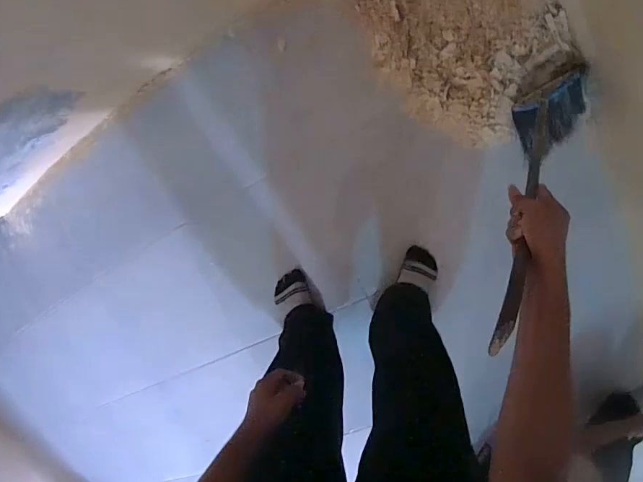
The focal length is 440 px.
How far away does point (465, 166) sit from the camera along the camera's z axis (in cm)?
104.5

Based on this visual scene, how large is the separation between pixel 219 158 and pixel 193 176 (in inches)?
3.66

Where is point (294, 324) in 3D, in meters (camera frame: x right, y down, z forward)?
(-0.078, 0.233, 1.228)

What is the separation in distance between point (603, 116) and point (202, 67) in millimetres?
1045

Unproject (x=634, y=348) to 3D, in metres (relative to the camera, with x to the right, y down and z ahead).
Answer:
(0.967, 0.344, 1.103)

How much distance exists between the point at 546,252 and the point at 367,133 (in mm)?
703

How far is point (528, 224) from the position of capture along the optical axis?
1.499 ft

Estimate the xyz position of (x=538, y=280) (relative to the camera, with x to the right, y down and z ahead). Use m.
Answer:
(0.230, 0.043, 0.431)

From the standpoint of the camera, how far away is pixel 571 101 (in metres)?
0.934

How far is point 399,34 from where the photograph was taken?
0.964 m

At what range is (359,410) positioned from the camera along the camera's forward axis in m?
0.931

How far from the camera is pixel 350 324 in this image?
117.0 cm

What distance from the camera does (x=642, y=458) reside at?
123.6 cm

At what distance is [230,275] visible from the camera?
125.3cm

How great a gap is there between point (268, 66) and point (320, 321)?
0.686 metres

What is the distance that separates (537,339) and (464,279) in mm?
719

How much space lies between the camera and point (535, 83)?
908 mm
